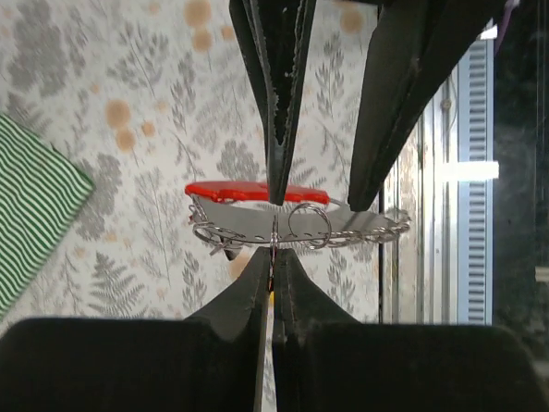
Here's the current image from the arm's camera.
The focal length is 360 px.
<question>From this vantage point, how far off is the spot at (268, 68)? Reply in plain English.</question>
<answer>That's 94 mm.</answer>
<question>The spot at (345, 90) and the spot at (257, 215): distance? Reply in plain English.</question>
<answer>approx 340 mm</answer>
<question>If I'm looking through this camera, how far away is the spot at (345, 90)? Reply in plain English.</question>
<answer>It's about 463 mm away.</answer>
